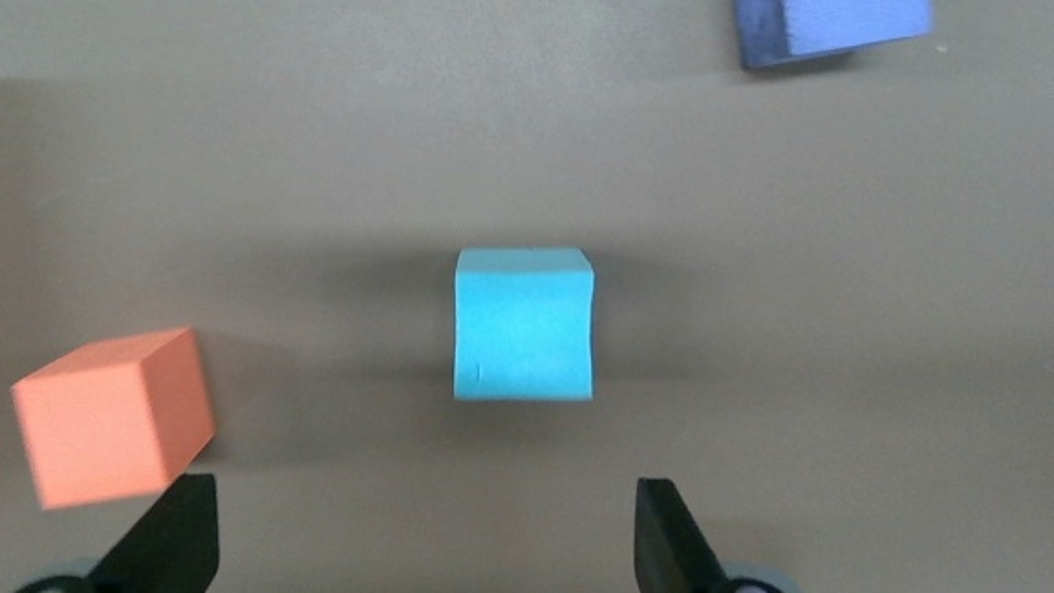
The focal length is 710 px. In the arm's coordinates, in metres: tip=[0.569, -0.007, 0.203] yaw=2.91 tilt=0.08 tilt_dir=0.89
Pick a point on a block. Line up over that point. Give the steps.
Block: pixel (522, 321)
Where the gripper would land: (462, 314)
Gap right in the image ≈ 0.026 m
Gap up in the image ≈ -0.003 m
Image right, in the arm's axes = (cos(yaw), sin(yaw)) = (cos(2.91), sin(2.91)) = (-0.973, 0.230)
Image up, in the arm's axes = (-sin(yaw), cos(yaw)) = (-0.230, -0.973)
Move = gap right × image right + gap up × image up = 0.026 × (-0.973, 0.230) + (-0.003) × (-0.230, -0.973) = (-0.025, 0.009) m
Target = tip + move = (0.569, -0.007) + (-0.025, 0.009) = (0.544, 0.002) m
Distance to move = √((-0.025)² + 0.009²) = 0.027 m
Lined up before the move (within 0.02 m)? 0.027 ≥ 0.02, so no
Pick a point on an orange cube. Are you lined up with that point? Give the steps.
Orange cube: pixel (114, 418)
Where the gripper would land: (462, 314)
Gap right in the image ≈ -0.158 m
Gap up in the image ≈ -0.048 m
Image right, in the arm's axes = (cos(yaw), sin(yaw)) = (cos(2.91), sin(2.91)) = (-0.973, 0.230)
Image up, in the arm's axes = (-sin(yaw), cos(yaw)) = (-0.230, -0.973)
Move = gap right × image right + gap up × image up = -0.158 × (-0.973, 0.230) + (-0.048) × (-0.230, -0.973) = (0.165, 0.010) m
Target = tip + move = (0.569, -0.007) + (0.165, 0.010) = (0.734, 0.003) m
Distance to move = √(0.165² + 0.010²) = 0.165 m
Lined up (within 0.02 m)? 0.165 ≥ 0.02, so no
